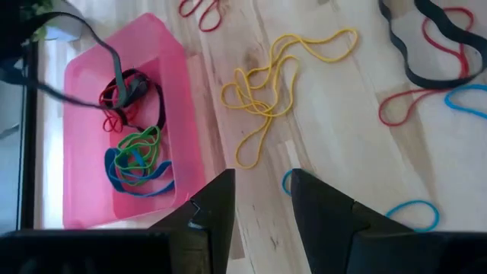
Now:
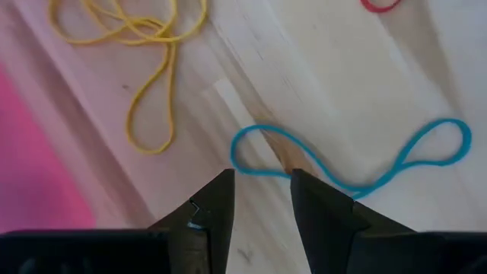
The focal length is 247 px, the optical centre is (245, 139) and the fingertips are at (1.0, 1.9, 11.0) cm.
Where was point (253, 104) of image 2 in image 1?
[302, 157]
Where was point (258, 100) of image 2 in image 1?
[306, 155]
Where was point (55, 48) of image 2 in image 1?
[218, 108]
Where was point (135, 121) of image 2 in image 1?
[240, 150]
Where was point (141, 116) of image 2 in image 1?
[244, 148]
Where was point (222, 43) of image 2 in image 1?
[295, 122]
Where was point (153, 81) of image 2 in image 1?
[255, 133]
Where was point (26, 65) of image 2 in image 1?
[204, 112]
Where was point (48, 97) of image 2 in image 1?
[207, 128]
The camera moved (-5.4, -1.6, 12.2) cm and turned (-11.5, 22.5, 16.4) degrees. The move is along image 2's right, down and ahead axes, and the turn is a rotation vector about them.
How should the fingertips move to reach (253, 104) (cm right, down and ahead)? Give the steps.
In image 1: (302, 157)
Lens distortion: small
Without the rotation = (302, 157) rotated by (11.5, -22.5, -16.4) degrees = (200, 104)
Parallax in x = 200 - 253 = -53 px
Pixels from centre = 200 - 245 = -45 px
Depth = (focal length · move right - pixels from centre · move ahead) / parallax = (247 · (-5.4) - (-45) · 12.2) / (-53) = (-1333.8 - (-549)) / (-53) = -784.8 / (-53) = 14.8 cm
Right of the camera = (x - centre x) · depth / focal length = (253 - 245) · 14.8 / 247 = 0.5 cm
Down from the camera = (y - centre y) · depth / focal length = (104 - 139) · 14.8 / 247 = -2.1 cm
Offset = (right, down, depth) - fingertips = (0.5, -2.1, 14.8) - (1.0, 1.9, 11.0) = (-0.5, -4.0, 3.8) cm
Is that point where the fingertips would close? no
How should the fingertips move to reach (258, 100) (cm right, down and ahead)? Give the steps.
In image 1: (306, 155)
Lens distortion: small
Without the rotation = (306, 155) rotated by (11.5, -22.5, -16.4) degrees = (203, 102)
Parallax in x = 203 - 258 = -55 px
Pixels from centre = 203 - 245 = -42 px
Depth = (focal length · move right - pixels from centre · move ahead) / parallax = (247 · (-5.4) - (-42) · 12.2) / (-55) = (-1333.8 - (-512.4)) / (-55) = -821.4 / (-55) = 14.9 cm
Right of the camera = (x - centre x) · depth / focal length = (258 - 245) · 14.9 / 247 = 0.8 cm
Down from the camera = (y - centre y) · depth / focal length = (100 - 139) · 14.9 / 247 = -2.4 cm
Offset = (right, down, depth) - fingertips = (0.8, -2.4, 14.9) - (1.0, 1.9, 11.0) = (-0.2, -4.3, 3.9) cm
Is that point where the fingertips would close? no
